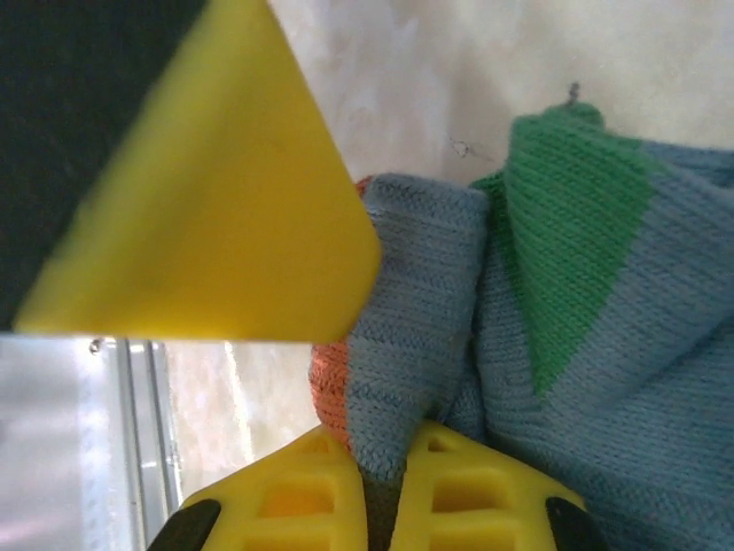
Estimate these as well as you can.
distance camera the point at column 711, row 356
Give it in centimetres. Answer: ~6.7 centimetres
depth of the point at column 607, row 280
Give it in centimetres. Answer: ~6.7 centimetres
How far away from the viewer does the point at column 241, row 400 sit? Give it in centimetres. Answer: ~16.7 centimetres
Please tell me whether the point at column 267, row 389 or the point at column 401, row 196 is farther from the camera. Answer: The point at column 267, row 389
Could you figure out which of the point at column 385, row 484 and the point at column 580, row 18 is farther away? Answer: The point at column 580, row 18
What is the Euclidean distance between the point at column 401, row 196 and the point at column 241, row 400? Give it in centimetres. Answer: ~11.7 centimetres
